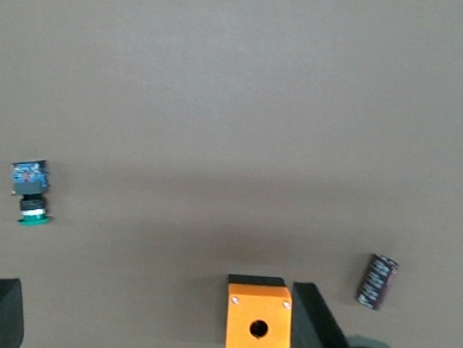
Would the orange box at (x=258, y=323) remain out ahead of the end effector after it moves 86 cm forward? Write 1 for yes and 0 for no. 0
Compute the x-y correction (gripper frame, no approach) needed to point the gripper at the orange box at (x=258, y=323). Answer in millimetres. 93 mm to the right, then 216 mm down
